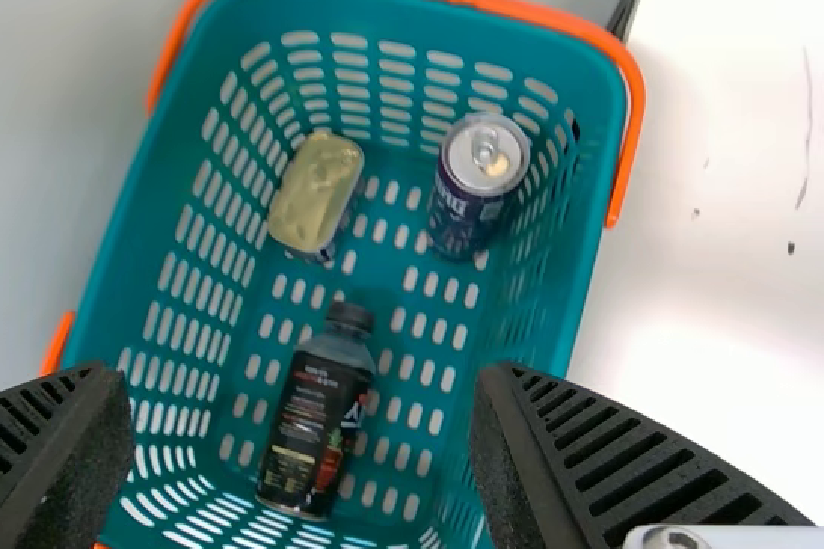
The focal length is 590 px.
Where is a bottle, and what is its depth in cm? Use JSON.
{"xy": [314, 412], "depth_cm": 43.3}
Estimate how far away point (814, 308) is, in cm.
34.5
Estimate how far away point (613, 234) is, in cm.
36.4
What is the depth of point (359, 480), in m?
0.49
